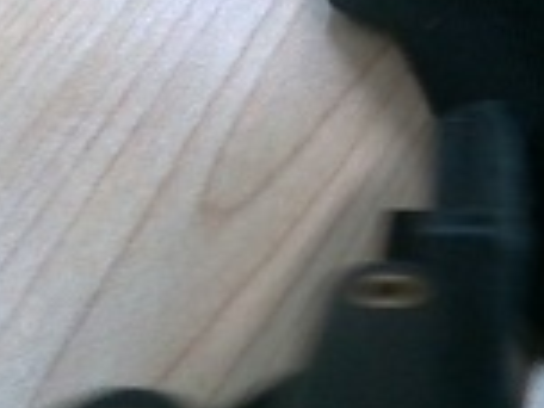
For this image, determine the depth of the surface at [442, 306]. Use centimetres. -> Approximately 7.1 cm.
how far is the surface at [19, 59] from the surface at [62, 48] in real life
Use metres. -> Approximately 0.006 m.
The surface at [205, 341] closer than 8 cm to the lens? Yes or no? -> No.
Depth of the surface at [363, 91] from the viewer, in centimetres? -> Approximately 11.7 cm.
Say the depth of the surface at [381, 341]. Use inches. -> Approximately 2.6 in.
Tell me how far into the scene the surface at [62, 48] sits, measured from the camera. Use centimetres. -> Approximately 12.1 cm.
